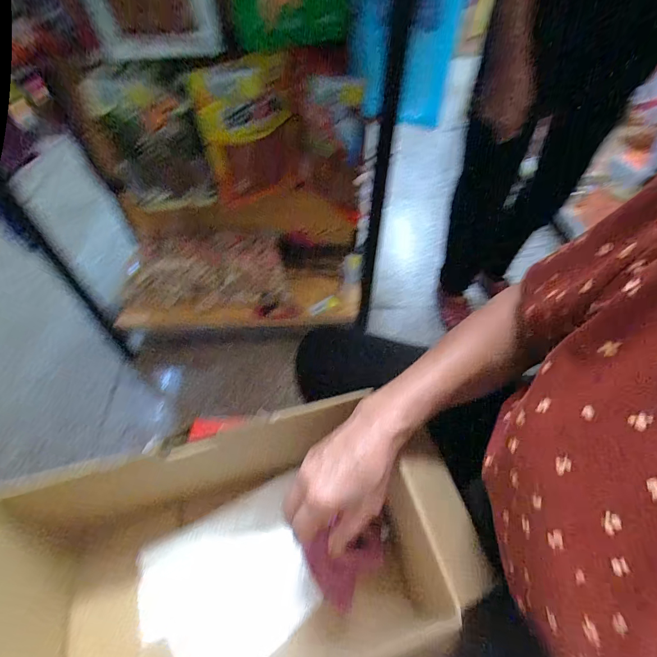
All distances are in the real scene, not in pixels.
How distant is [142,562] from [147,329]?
0.76m

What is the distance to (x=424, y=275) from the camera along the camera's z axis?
1.21m

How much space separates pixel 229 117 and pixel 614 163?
1154 millimetres

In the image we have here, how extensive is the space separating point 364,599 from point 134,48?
2.873 ft

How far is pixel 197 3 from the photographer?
525 millimetres

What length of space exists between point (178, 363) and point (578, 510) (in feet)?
3.37

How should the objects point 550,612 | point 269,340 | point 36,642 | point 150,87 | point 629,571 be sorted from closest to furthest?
1. point 629,571
2. point 550,612
3. point 36,642
4. point 150,87
5. point 269,340

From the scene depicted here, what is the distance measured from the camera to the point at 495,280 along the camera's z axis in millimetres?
1151

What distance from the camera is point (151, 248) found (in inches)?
35.85

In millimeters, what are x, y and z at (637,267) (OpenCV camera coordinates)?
(168, -34, 197)

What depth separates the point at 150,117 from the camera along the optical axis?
676 mm

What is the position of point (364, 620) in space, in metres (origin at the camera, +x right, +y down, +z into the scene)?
(0.038, 0.306, 0.378)

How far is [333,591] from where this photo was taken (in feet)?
1.27

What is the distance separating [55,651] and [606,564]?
1.580 ft

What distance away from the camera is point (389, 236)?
1.13 m

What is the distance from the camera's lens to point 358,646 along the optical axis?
37.2 cm

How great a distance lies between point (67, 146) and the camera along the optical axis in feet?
2.88

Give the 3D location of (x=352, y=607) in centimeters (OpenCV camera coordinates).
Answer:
(2.5, 29.6, 38.2)

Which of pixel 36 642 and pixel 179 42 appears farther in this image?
pixel 179 42

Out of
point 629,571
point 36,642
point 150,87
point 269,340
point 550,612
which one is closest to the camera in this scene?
point 629,571

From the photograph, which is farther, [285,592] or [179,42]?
[179,42]

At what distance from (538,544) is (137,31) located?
84.0 cm

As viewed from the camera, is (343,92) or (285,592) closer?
(285,592)
